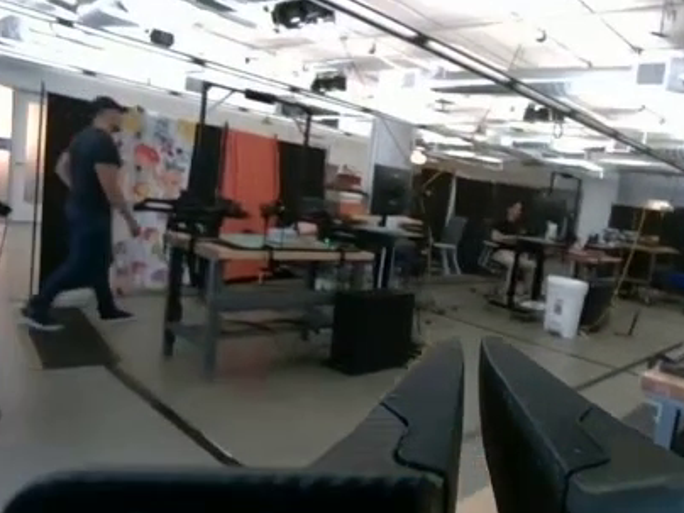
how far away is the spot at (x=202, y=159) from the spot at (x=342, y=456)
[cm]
496.4 cm
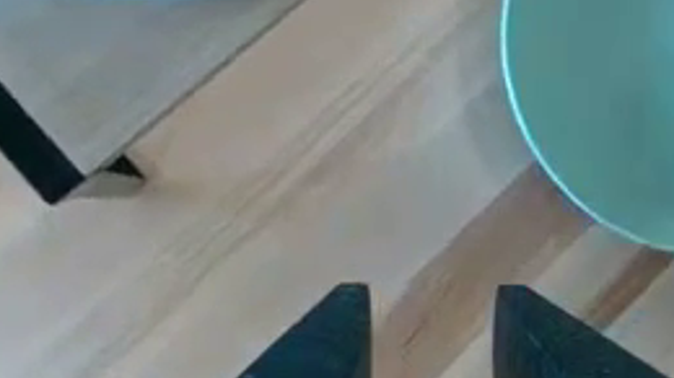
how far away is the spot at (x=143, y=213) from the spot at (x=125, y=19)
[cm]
15.5 cm
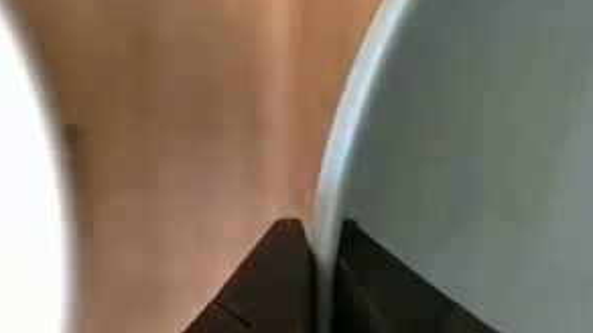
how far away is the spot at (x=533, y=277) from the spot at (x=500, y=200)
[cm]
1.7 cm
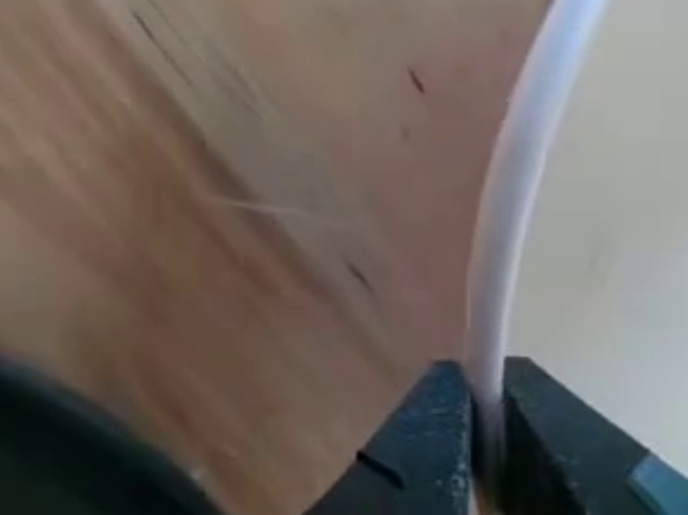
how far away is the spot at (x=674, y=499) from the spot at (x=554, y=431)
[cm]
1.7 cm
